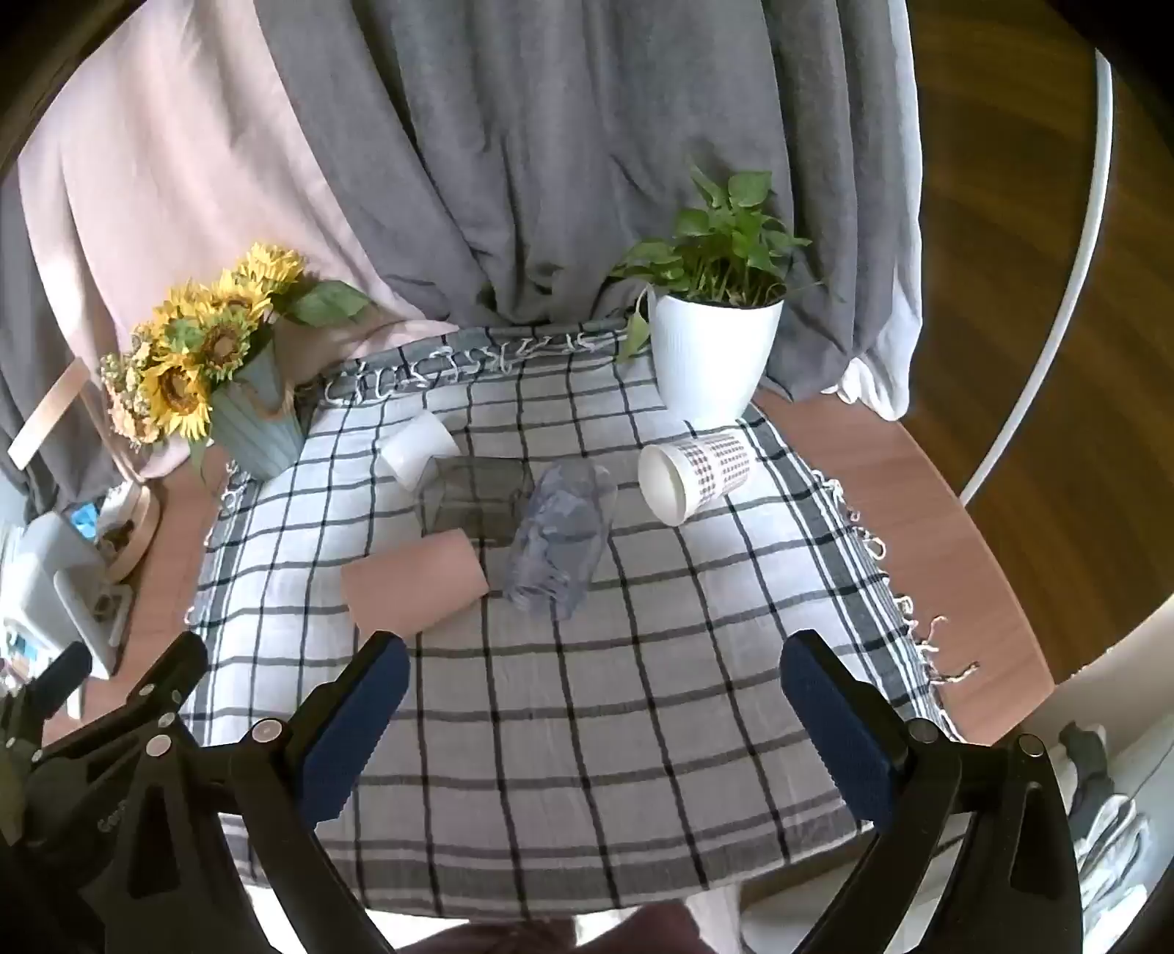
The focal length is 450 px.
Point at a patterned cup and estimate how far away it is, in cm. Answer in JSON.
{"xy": [697, 473], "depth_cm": 36.7}
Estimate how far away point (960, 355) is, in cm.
36.4
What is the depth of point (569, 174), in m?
0.372
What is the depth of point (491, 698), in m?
0.312
